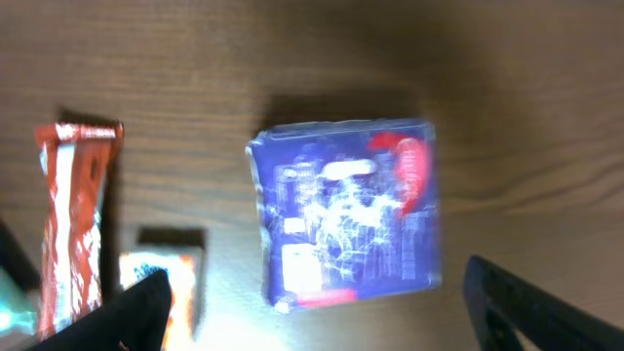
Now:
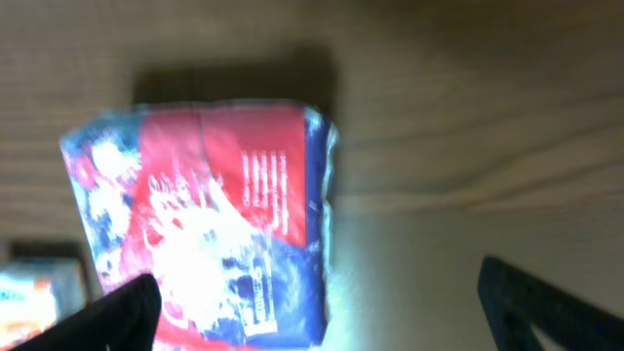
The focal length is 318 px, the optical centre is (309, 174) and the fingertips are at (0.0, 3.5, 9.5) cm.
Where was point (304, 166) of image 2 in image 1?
[426, 163]
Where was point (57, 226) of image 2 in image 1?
[186, 215]
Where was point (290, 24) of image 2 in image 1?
[377, 74]
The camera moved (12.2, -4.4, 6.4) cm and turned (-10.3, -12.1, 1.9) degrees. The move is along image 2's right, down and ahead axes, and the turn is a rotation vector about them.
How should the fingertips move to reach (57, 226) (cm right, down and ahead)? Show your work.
Match in image 1: (186, 215)
Lens distortion: small
Corrected for the turn = (186, 215) rotated by (10.3, 12.1, -1.9) degrees = (260, 159)
Shift in x = 260 - 57 = 203 px
Pixels from centre = 260 - 309 = -49 px
Depth = (focal length * move right - pixels from centre * move ahead) / shift = (318 * 12.2 - (-49) * 6.4) / 203 = (3879.6 - (-313.6)) / 203 = 4193.2 / 203 = 20.7 cm
Right of the camera: about -16.7 cm
Down from the camera: about 3.4 cm
From the fingertips = (right, down, depth) - fingertips = (-16.7, 3.4, 20.7) - (0.0, 3.5, 9.5) = (-16.7, -0.1, 11.2) cm
Is that point where the fingertips would close? no
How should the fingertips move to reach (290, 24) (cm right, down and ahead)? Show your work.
Match in image 1: (377, 74)
Lens distortion: small
Corrected for the turn = (377, 74) rotated by (10.3, 12.1, -1.9) degrees = (456, -8)
Shift in x = 456 - 290 = 166 px
Pixels from centre = 456 - 309 = 147 px
Depth = (focal length * move right - pixels from centre * move ahead) / shift = (318 * 12.2 - 147 * 6.4) / 166 = (3879.6 - 940.8) / 166 = 2938.8 / 166 = 17.7 cm
Right of the camera = (x - centre x) * depth / focal length = (290 - 309) * 17.7 / 318 = -1.1 cm
Down from the camera = (y - centre y) * depth / focal length = (24 - 174) * 17.7 / 318 = -8.3 cm
From the fingertips = (right, down, depth) - fingertips = (-1.1, -8.3, 17.7) - (0.0, 3.5, 9.5) = (-1.1, -11.8, 8.2) cm
Is that point where the fingertips would close? no
